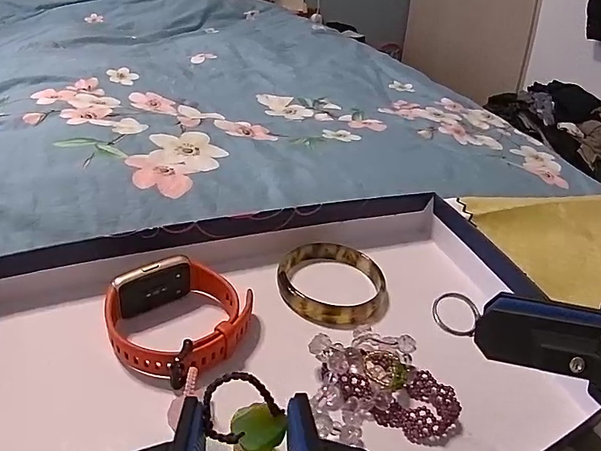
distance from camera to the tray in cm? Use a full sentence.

Relative to the camera, the tray sits at a depth of 19 cm.

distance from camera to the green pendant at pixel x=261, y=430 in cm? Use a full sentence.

Relative to the camera, the green pendant at pixel x=261, y=430 sits at a depth of 13 cm.

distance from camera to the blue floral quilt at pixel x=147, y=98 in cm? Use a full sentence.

Relative to the camera, the blue floral quilt sits at a depth of 71 cm.

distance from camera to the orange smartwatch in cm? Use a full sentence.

Relative to the camera, the orange smartwatch sits at a depth of 24 cm.

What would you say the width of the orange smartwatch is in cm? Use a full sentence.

A gripper closing on the orange smartwatch needs an opening of about 7 cm.

